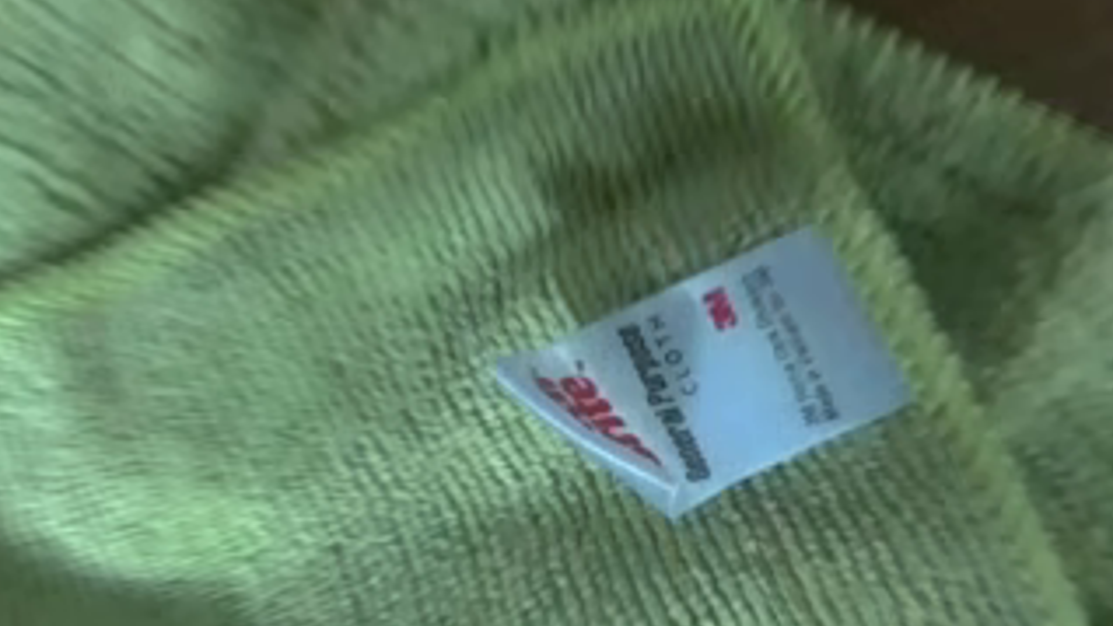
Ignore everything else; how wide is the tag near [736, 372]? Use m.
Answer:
Approx. 0.020 metres
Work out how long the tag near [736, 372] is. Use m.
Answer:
Approx. 0.031 metres
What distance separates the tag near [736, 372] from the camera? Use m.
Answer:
Approx. 0.111 metres
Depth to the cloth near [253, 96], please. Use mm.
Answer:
Approx. 124 millimetres
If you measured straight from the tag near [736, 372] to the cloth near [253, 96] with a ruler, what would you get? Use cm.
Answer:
Approx. 6.0 centimetres
